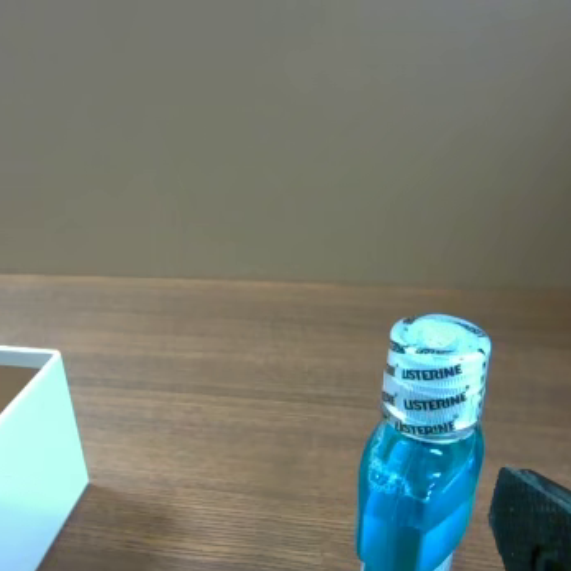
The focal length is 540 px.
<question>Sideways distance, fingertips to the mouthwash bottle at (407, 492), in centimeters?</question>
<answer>right: 4.9</answer>
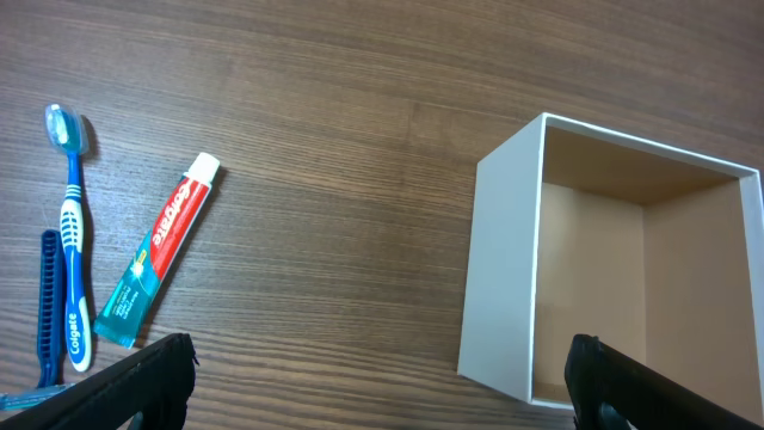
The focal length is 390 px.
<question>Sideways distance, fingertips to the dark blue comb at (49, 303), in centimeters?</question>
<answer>left: 22.3</answer>
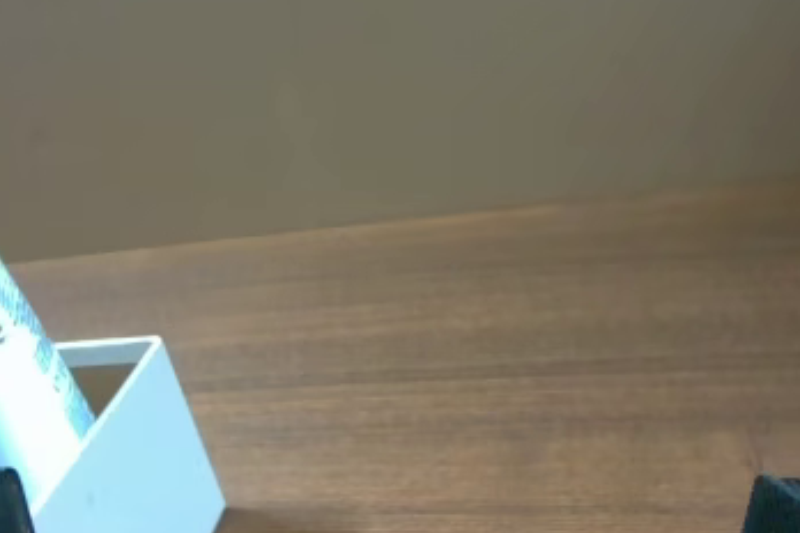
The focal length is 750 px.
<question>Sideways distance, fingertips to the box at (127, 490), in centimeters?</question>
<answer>left: 10.9</answer>
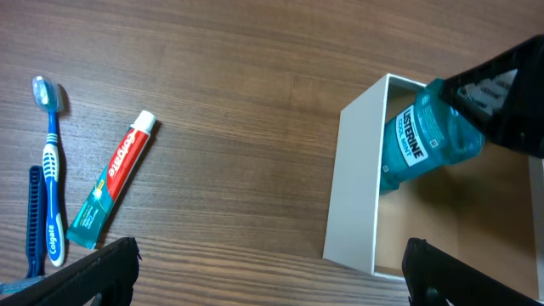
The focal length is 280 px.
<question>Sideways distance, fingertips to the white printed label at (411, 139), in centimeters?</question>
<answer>right: 12.4</answer>
